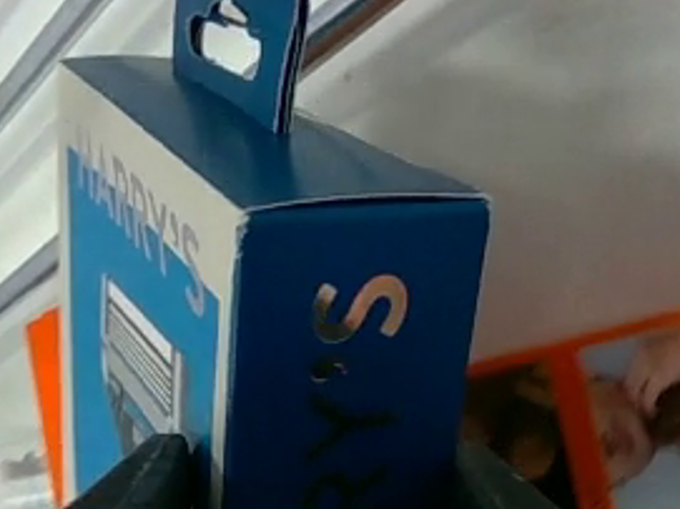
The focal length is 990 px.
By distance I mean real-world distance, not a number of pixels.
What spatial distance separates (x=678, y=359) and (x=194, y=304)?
0.08 m

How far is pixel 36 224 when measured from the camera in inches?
14.68

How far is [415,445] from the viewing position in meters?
0.13

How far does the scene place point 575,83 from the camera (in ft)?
0.64

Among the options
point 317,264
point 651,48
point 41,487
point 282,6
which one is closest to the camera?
point 317,264

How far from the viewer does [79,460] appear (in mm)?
211

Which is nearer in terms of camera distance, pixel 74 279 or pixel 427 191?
pixel 427 191

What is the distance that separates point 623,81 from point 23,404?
29.1 centimetres

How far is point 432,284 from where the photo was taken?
12.3 cm

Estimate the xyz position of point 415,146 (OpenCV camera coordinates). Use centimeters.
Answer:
(1.7, -2.4, 22.6)

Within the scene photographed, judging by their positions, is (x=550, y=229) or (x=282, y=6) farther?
(x=550, y=229)

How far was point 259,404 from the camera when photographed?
119 millimetres

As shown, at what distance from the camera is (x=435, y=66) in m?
0.22

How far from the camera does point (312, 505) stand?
12.7 cm

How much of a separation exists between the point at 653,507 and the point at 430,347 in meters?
0.06

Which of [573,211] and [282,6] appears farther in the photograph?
[573,211]

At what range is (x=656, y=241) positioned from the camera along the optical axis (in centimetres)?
18.3

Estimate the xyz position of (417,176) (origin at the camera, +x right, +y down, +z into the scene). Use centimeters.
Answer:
(1.0, -1.0, 13.0)

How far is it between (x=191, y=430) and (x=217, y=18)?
0.07 meters

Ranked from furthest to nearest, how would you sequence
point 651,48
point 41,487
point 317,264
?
1. point 41,487
2. point 651,48
3. point 317,264

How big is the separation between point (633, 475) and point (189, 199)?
0.281 feet

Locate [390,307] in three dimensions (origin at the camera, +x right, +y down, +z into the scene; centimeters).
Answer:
(0.6, 0.7, 12.2)
